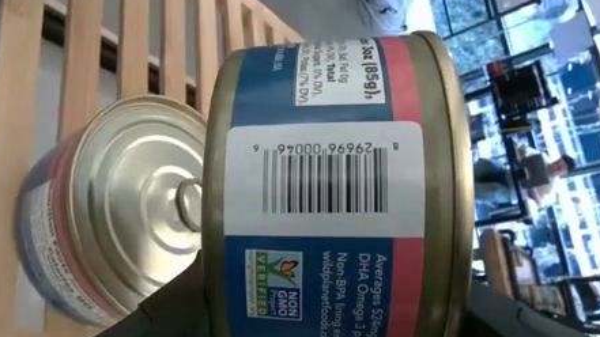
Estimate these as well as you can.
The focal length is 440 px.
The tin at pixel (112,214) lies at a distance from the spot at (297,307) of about seventy-nine millimetres.
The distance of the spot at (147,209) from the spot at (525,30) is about four thousand five hundred ten millimetres.
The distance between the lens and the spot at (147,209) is one hundred thirty-six millimetres.
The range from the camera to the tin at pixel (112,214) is one hundred thirty millimetres.
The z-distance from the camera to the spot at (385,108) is seventy-seven millimetres.
